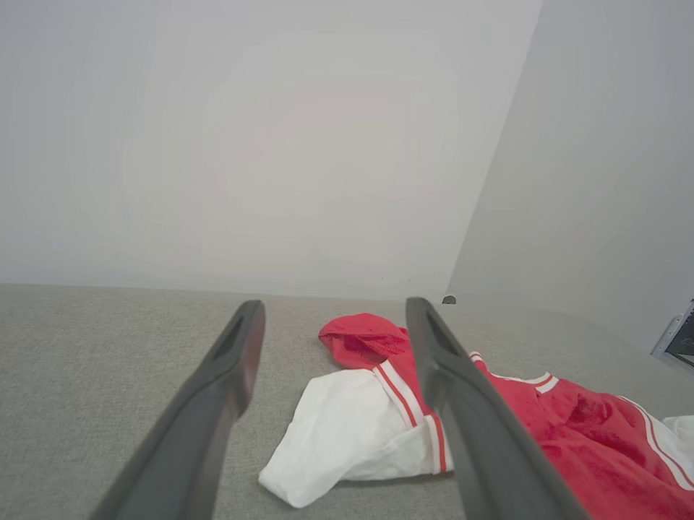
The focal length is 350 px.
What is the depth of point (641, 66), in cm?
67.3
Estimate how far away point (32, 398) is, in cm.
24.6
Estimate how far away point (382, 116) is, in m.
0.581
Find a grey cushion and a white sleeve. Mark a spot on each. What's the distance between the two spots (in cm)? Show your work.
Grey cushion: pixel (34, 373), depth ≈ 26.8 cm
White sleeve: pixel (349, 441), depth ≈ 23.3 cm
Offset across the image ≈ 24.9 cm
Depth offset = 26.8 − 23.3 = 3.5 cm
Straight-line distance = √(offset across the image² + depth offset²) = √(24.9² + 3.5²) = 25.1 cm
